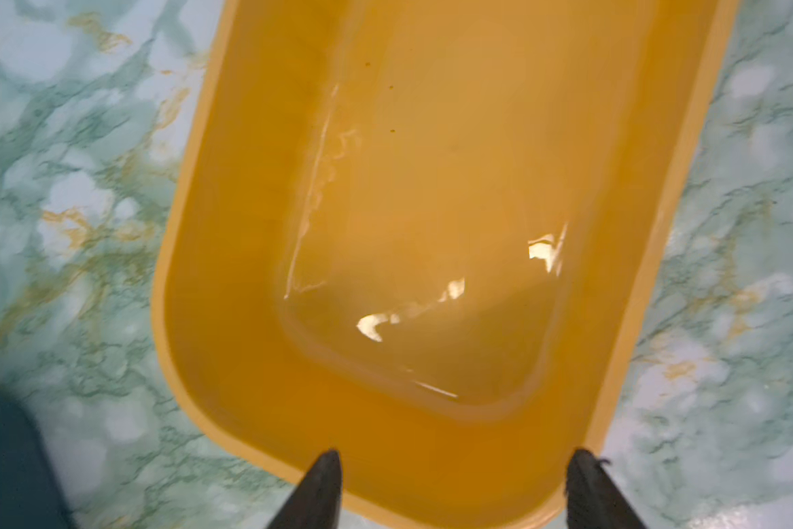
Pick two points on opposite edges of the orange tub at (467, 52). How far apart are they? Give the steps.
Actual size ≈ 16.2 cm
Opposite edges: (206, 74), (674, 205)
Size in pixels = √((674 - 206)² + (205 - 74)²) = 486 px
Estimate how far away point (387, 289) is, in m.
0.215
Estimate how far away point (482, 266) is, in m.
0.209
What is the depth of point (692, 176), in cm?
19.8
